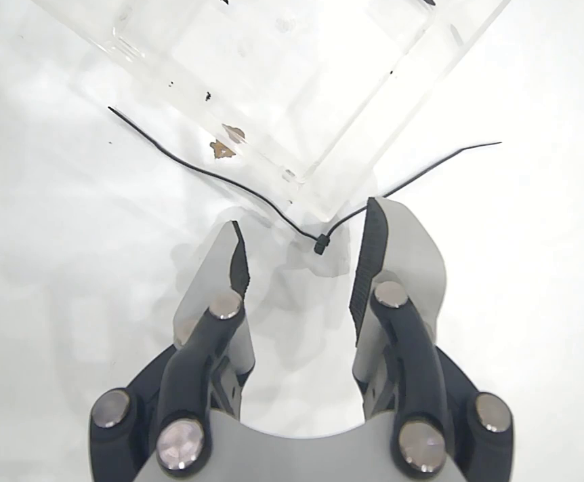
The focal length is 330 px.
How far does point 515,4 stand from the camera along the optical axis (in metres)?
0.119

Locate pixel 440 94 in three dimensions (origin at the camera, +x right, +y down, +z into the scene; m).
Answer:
(0.064, -0.063, 0.130)

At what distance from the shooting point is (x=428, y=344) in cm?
7.4

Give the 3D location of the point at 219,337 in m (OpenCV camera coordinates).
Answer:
(-0.017, 0.023, 0.081)

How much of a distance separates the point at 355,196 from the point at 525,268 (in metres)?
0.112

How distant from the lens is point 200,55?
0.112m

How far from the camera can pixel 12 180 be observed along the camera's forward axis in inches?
4.81

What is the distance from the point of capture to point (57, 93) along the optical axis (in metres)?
0.112

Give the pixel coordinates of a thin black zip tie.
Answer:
[320, 244]

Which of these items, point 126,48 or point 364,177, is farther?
point 364,177

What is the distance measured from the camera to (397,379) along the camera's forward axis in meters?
0.069

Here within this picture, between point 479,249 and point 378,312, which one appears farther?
point 479,249

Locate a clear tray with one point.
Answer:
(479, 13)

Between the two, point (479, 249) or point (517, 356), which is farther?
point (517, 356)

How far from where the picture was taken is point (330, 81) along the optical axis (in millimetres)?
121

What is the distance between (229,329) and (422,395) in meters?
0.045

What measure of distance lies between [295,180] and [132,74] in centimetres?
7.2

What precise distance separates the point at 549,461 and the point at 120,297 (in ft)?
1.051

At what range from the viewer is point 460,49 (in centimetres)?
12.4
